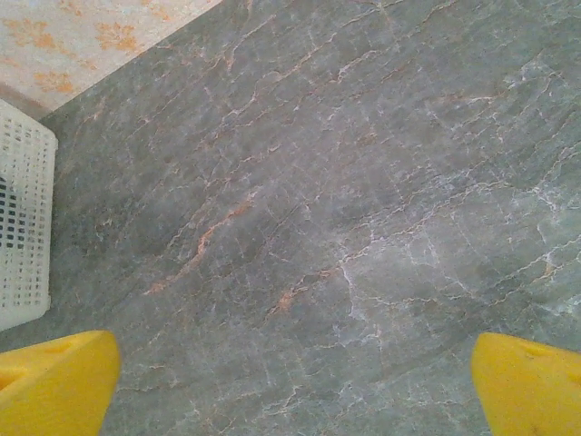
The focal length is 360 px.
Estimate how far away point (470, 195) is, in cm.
25.0
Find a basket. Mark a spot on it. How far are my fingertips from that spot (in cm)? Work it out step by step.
Where the fingertips would meet: at (295, 348), depth ≈ 9.3 cm
Basket: at (29, 145), depth ≈ 49.1 cm
Forward = object depth - fingertip depth = 49.1 - 9.3 = 39.8 cm
Right of the fingertips ≈ -37.1 cm
Down from the fingertips ≈ -13.2 cm
Distance = √(forward² + right² + down²) = √(39.8² + (-37.1)² + (-13.2)²) = 56.0 cm
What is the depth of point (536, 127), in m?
0.236
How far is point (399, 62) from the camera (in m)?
0.290
